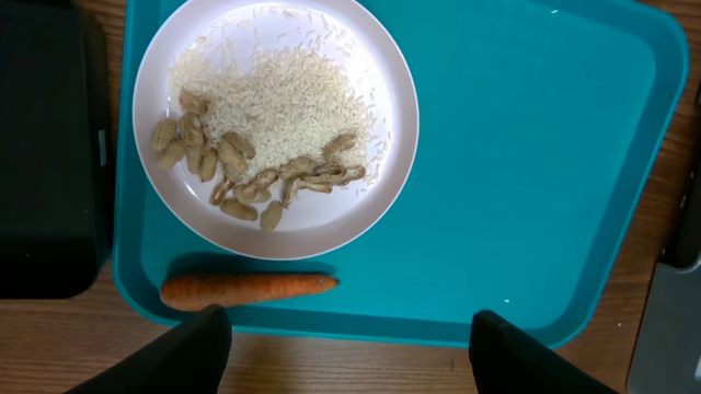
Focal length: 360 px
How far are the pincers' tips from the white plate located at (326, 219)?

18.1 cm

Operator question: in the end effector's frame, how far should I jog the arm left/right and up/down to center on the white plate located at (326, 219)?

1.9 cm left, 6.3 cm down

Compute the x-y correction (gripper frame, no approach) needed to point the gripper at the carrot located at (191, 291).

11.4 cm left, 9.9 cm down

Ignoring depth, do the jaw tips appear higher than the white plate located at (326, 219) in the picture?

no

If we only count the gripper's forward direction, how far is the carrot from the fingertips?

12.6 cm

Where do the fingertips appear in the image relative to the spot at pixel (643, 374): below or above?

above

